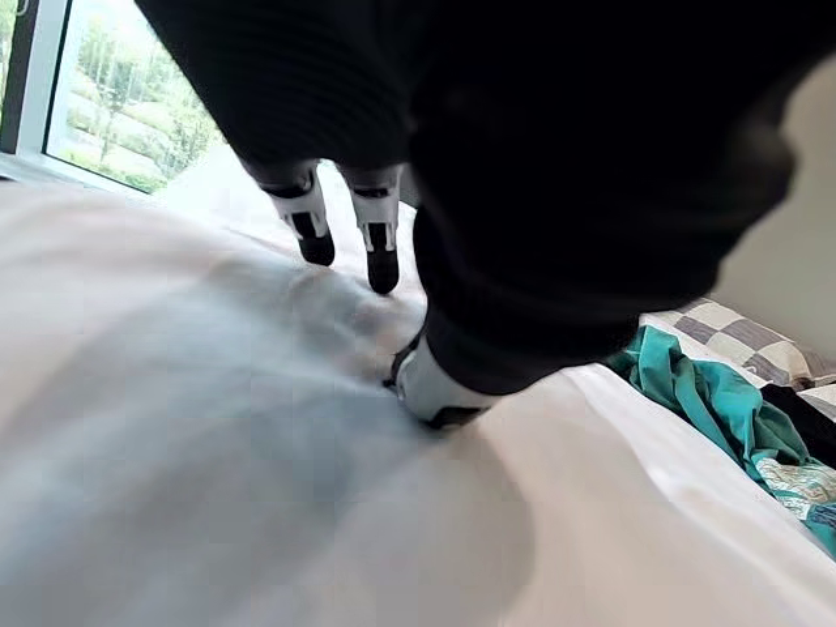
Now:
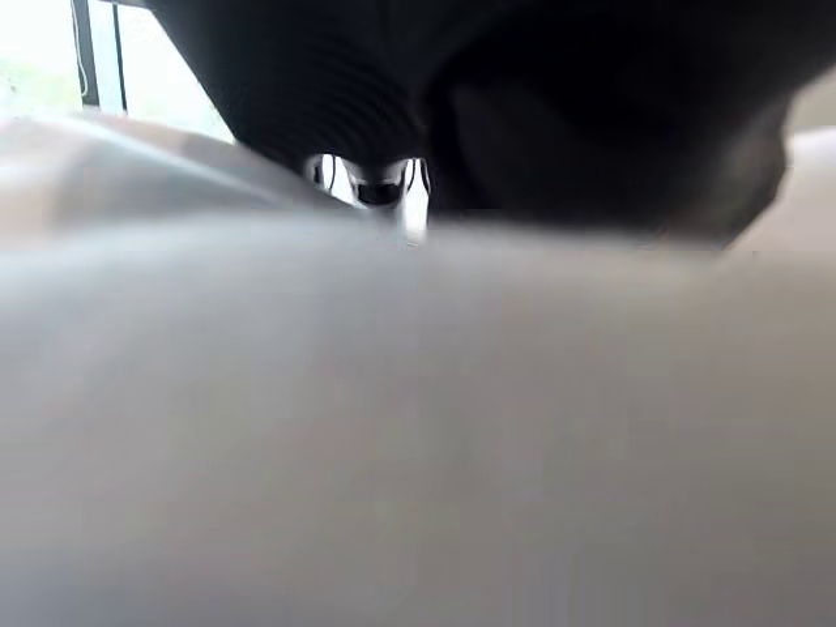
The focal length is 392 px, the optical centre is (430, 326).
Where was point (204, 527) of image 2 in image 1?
[15, 459]
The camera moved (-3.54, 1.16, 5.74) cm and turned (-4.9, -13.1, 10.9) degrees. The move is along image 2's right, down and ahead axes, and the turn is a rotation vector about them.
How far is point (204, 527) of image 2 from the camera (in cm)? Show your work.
Match in image 1: (15, 459)
Lens distortion: small
Corrected for the turn = (15, 459) rotated by (4.9, 13.1, -10.9) degrees = (199, 457)
Shift in y = 457 - 527 = -70 px
Pixels from centre = 457 - 326 = 131 px
Depth = (focal length · move down - pixels from centre · move ahead) / shift = (392 · 1.16 - 131 · 5.74) / (-70) = (454.72 - 751.94) / (-70) = -297.22 / (-70) = 4.2 cm
